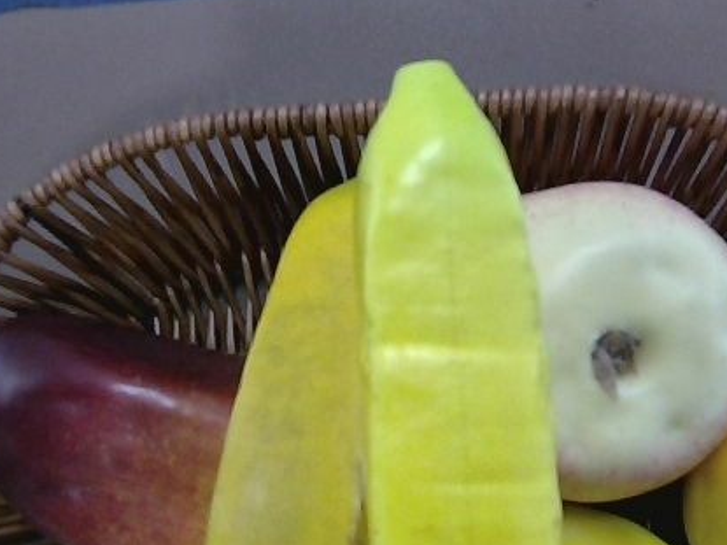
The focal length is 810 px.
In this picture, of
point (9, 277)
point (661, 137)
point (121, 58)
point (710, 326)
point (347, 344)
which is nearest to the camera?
point (347, 344)

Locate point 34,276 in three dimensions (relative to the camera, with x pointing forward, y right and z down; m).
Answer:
(0.238, -0.095, 0.001)

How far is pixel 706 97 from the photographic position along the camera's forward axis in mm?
248

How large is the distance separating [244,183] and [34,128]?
0.088 m

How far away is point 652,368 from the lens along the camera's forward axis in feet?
0.567

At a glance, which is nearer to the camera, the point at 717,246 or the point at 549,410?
the point at 549,410

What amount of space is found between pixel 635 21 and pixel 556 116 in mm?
64

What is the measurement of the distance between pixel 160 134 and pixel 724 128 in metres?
0.147

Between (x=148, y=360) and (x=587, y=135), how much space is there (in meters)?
0.131

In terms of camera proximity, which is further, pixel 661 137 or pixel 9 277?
pixel 9 277

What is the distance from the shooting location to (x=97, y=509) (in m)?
0.206

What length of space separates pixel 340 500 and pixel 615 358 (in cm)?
6.9

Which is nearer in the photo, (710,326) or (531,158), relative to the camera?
(710,326)

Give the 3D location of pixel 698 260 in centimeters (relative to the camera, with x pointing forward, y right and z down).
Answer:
(17.6, 7.4, -0.3)

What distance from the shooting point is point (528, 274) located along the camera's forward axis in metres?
0.115

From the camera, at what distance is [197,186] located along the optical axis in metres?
0.234

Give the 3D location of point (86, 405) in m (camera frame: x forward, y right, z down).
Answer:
(0.207, -0.070, 0.034)

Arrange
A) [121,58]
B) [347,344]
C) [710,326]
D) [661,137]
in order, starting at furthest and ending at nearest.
[121,58] → [661,137] → [710,326] → [347,344]

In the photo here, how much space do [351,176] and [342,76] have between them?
0.157 feet

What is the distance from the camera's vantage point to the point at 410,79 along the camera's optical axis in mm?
131

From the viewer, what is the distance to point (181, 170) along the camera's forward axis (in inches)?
9.24

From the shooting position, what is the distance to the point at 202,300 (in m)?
0.261

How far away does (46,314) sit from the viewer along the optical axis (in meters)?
0.230
